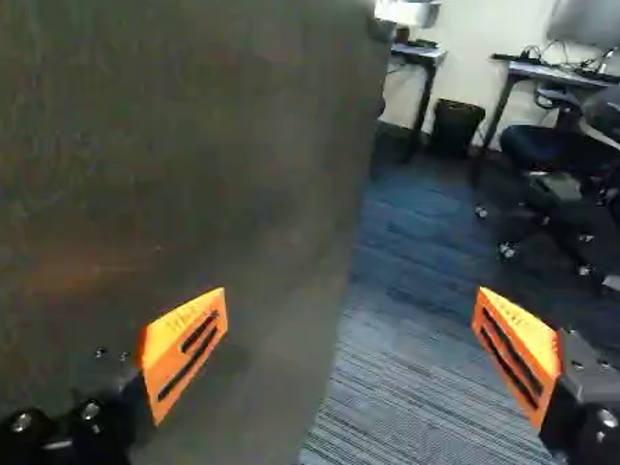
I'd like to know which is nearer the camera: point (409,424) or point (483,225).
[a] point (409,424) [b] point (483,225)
[a]
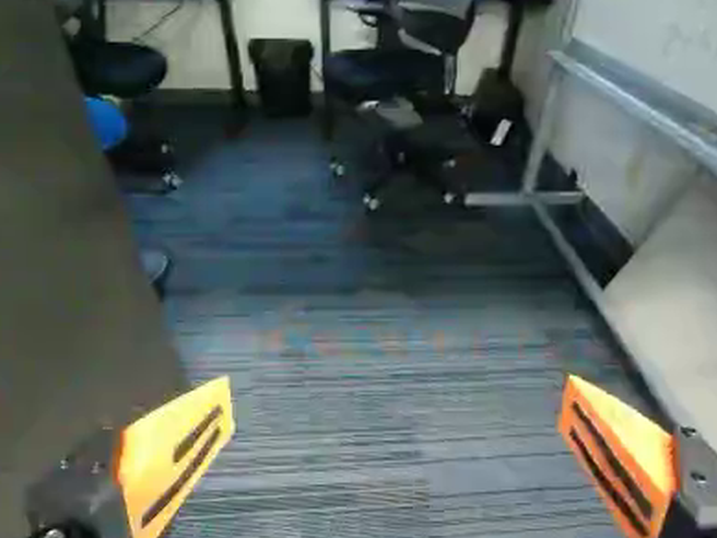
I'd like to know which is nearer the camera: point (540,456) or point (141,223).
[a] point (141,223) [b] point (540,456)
[b]
